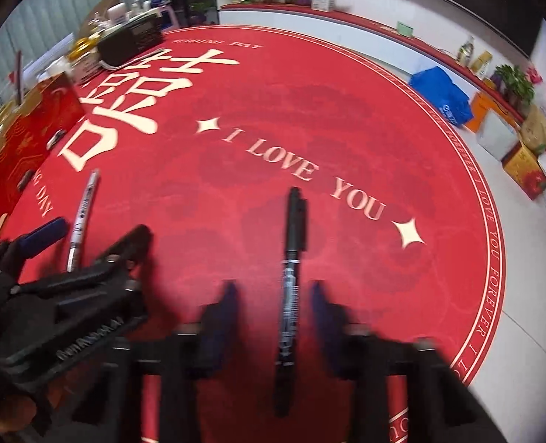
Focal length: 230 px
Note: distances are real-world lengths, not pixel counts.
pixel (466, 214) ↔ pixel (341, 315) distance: 17 centimeters
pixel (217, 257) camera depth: 14 centimeters
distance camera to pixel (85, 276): 8 centimeters
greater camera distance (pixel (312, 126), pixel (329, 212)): Pixel (312, 126)
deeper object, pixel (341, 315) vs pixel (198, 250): Pixel (198, 250)
